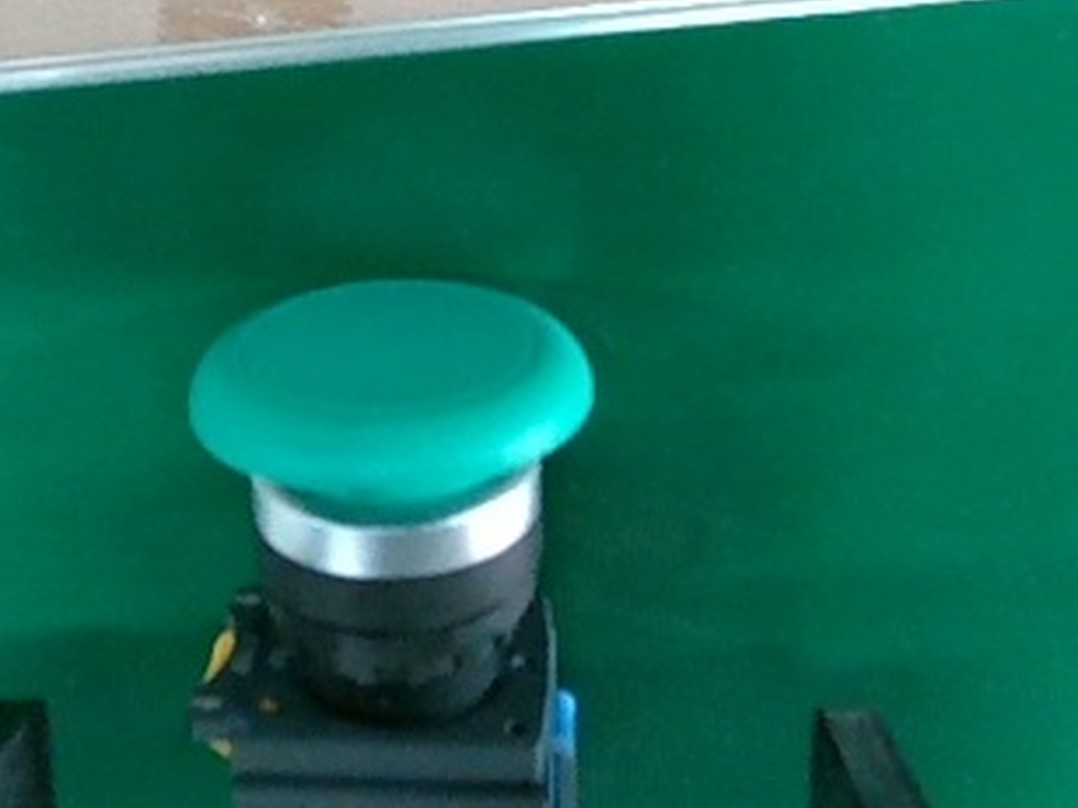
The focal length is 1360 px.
Looking at the picture, what's the actual width of the green button at (390, 400) in centimetres? Just the number.
=> 3.9
From the camera, how far is the green button at (390, 400) in centimetres? Just the number.
=> 13.0
